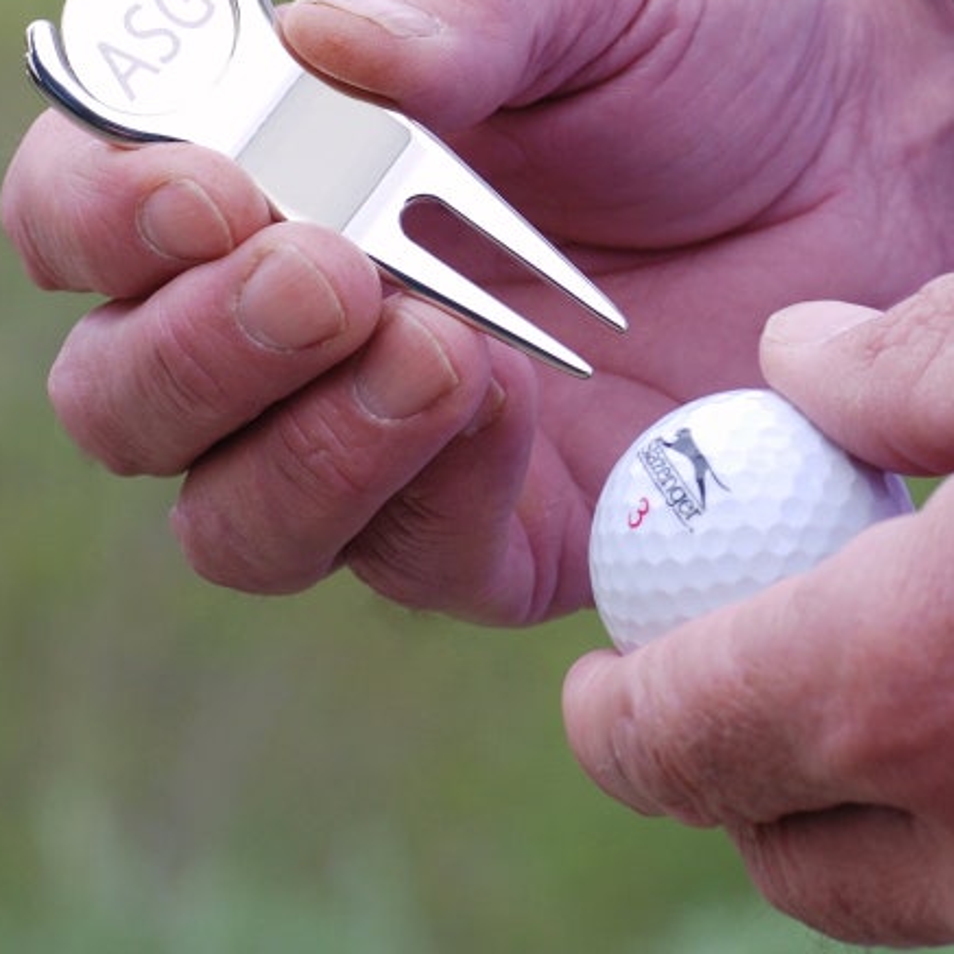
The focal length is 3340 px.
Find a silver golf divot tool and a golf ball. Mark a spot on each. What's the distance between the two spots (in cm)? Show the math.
Silver golf divot tool: at (276, 114), depth: about 43.4 cm
Golf ball: at (723, 511), depth: about 41.6 cm
Offset across the image: about 7.7 cm
Depth offset = 43.4 - 41.6 = 1.8 cm
Straight-line distance = sqrt(offset across the image^2 + depth offset^2) = sqrt(7.7^2 + 1.8^2) = 7.9 cm
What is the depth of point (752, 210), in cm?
52.6
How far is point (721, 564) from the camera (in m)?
0.416
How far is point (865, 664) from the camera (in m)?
0.374
